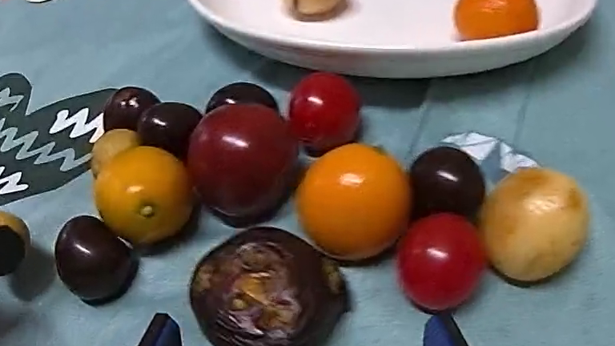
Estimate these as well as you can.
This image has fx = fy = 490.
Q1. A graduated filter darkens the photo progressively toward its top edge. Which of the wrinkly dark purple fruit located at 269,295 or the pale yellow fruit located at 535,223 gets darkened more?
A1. The pale yellow fruit.

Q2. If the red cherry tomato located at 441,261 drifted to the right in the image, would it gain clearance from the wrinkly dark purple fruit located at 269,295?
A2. Yes.

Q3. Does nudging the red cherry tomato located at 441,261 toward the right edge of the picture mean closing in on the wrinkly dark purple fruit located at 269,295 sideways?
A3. No.

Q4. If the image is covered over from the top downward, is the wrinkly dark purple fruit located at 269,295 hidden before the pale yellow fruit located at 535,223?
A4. No.

